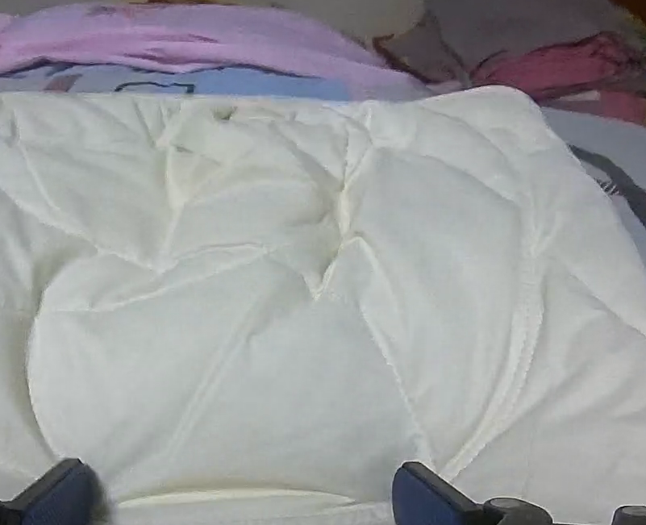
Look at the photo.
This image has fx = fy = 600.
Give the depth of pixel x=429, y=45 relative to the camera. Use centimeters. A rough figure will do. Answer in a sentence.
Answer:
The camera depth at pixel x=429, y=45 is 144 cm.
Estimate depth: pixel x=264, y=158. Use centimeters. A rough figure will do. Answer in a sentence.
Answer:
The distance between the lens and pixel x=264, y=158 is 21 cm.
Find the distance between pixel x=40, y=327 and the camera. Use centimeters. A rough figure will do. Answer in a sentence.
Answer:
The distance from the camera to pixel x=40, y=327 comes out to 15 cm.
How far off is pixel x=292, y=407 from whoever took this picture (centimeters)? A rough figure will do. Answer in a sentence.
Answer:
In this image, the depth of pixel x=292, y=407 is roughly 14 cm.
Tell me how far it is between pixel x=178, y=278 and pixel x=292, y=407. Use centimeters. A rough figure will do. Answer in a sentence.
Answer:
The distance separating pixel x=178, y=278 and pixel x=292, y=407 is roughly 5 cm.
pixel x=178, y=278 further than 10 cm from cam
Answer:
yes
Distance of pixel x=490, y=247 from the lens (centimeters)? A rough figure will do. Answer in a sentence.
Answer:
From the lens, pixel x=490, y=247 is about 19 cm away.
